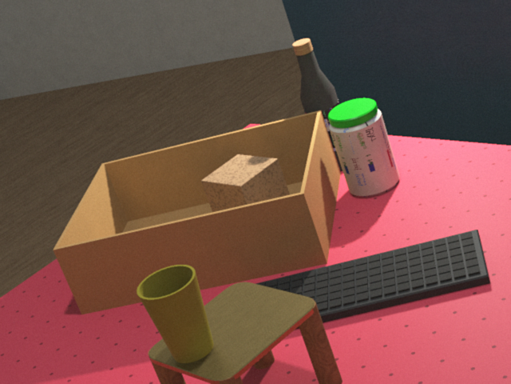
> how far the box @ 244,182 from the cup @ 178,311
Around 0.54 m.
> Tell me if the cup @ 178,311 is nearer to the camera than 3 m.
yes
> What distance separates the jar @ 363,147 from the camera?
It's 1.81 m away.
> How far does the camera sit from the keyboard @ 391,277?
1.58 m or so.
